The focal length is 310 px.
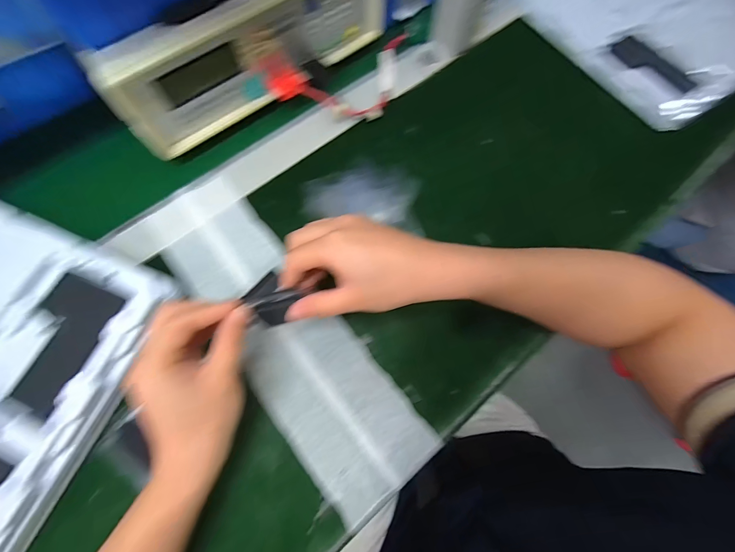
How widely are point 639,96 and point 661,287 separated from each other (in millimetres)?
275

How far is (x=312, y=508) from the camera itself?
0.24 m

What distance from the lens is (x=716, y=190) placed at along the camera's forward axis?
540mm

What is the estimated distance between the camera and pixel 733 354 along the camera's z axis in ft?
0.69

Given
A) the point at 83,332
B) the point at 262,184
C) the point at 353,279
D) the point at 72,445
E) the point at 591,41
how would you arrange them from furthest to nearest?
the point at 591,41 > the point at 262,184 > the point at 83,332 > the point at 72,445 > the point at 353,279

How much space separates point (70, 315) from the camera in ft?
0.88

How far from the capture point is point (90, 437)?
250mm

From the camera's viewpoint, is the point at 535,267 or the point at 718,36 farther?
the point at 718,36

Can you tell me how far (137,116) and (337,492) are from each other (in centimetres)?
35.8

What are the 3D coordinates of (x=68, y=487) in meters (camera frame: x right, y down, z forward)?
(-0.233, 0.164, 0.245)

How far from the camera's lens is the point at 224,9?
0.909 feet

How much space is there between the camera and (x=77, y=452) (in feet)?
0.79

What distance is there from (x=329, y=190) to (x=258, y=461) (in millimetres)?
256

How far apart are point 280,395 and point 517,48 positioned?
49.9cm

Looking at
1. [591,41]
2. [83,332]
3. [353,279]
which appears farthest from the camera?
[591,41]

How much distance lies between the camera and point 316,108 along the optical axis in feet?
1.15

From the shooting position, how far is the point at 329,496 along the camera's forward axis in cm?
24.5

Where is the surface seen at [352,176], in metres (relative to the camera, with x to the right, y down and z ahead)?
(-0.016, -0.106, 0.338)

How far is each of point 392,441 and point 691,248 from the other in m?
0.73

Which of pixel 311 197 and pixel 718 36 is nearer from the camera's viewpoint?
pixel 311 197

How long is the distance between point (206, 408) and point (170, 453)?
0.112ft

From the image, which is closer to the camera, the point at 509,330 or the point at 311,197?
the point at 509,330

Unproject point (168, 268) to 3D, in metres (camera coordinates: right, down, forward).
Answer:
(-0.193, -0.007, 0.305)
